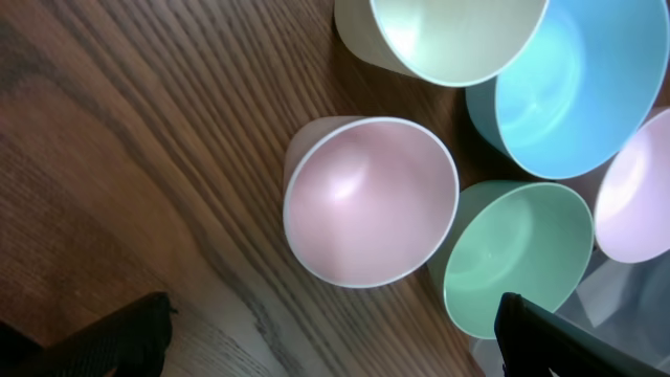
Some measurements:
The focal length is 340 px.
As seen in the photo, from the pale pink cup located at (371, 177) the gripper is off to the left.
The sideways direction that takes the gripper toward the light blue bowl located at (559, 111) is right.
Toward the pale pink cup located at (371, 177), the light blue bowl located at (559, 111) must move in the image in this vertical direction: down.
